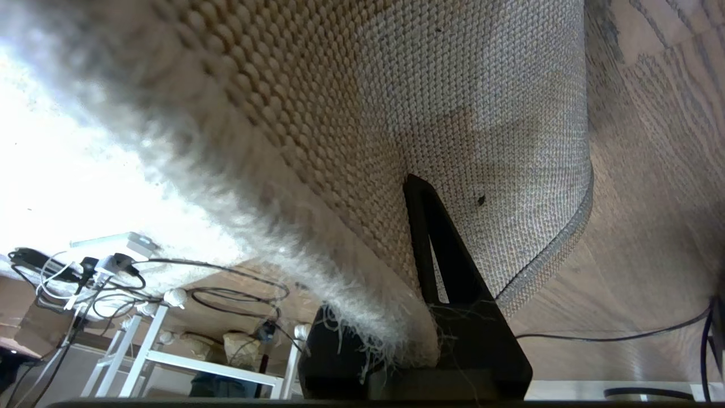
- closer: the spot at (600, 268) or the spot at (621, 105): The spot at (621, 105).
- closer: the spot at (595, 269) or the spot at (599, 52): The spot at (599, 52).
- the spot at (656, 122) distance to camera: 12.5 in.
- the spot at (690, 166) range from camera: 14.3 in.
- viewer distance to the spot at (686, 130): 12.7 in.
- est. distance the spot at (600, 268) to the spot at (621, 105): 14.8 in.
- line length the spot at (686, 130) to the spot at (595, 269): 12.9 in.
